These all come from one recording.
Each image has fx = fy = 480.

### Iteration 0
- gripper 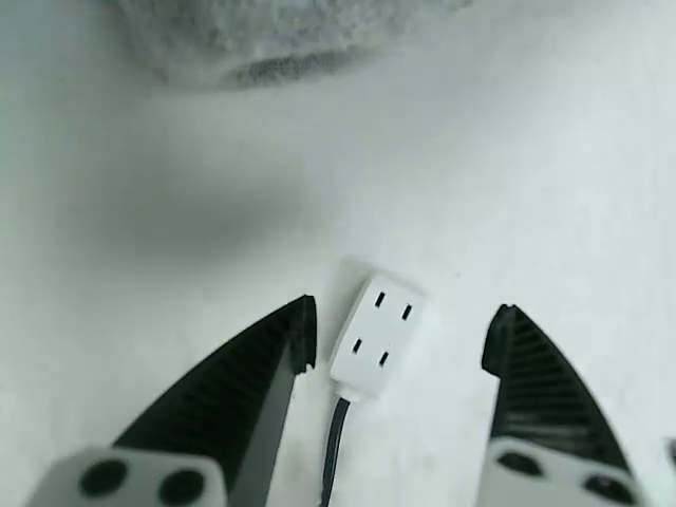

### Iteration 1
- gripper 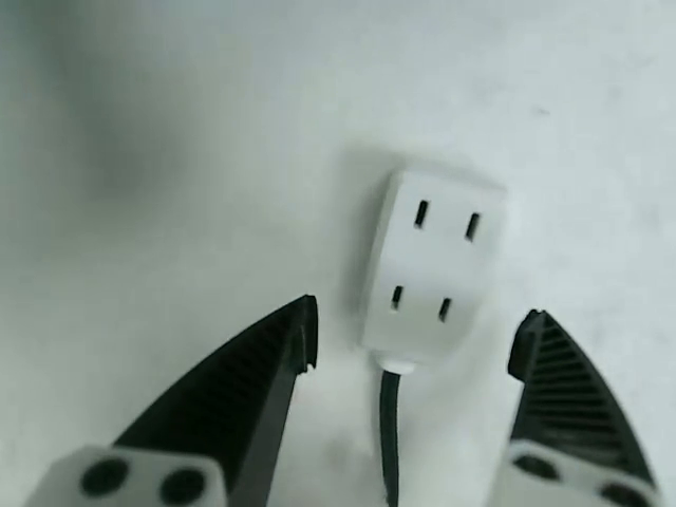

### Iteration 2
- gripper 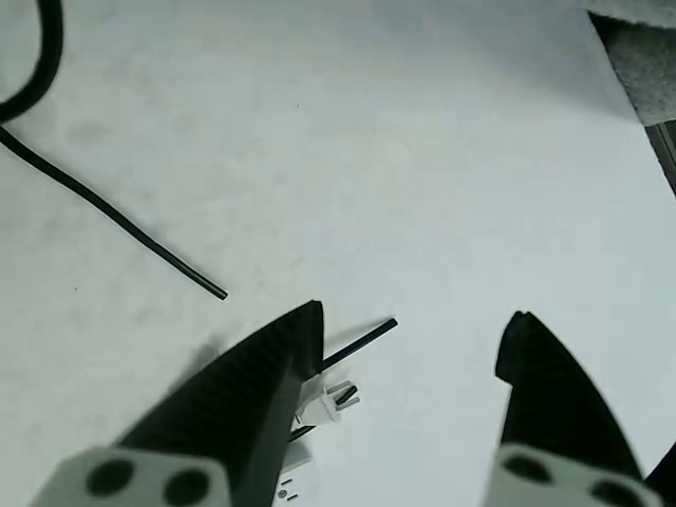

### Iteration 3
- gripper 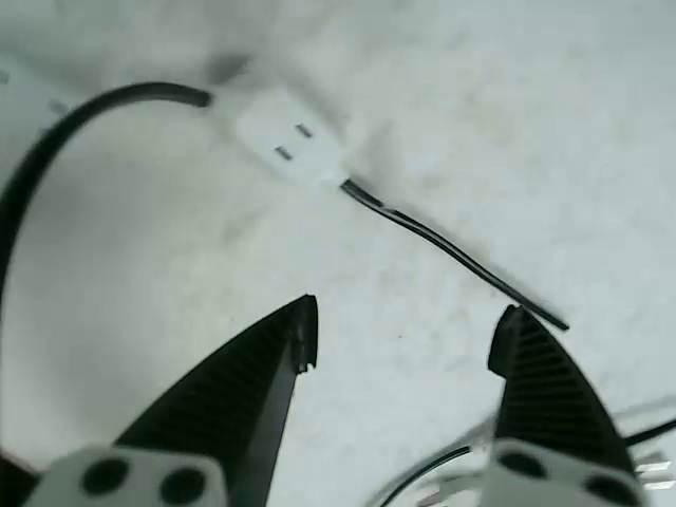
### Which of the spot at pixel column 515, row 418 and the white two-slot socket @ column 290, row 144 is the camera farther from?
the white two-slot socket @ column 290, row 144

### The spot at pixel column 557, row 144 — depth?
0.220 metres

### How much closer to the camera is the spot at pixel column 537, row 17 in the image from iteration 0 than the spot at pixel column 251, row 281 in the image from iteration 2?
0.056 metres

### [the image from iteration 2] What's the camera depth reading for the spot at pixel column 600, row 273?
0.412 metres

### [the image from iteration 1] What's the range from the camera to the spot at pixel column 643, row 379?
0.149 metres

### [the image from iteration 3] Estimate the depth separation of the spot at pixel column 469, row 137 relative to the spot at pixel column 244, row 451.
0.135 metres

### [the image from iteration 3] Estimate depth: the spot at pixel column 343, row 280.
0.238 metres

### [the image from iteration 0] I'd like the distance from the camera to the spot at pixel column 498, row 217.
0.228 metres

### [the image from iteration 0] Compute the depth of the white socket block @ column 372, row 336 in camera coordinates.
0.227 metres

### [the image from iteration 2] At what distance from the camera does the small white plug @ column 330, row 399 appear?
0.320 metres

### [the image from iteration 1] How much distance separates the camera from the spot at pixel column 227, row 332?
0.176 metres

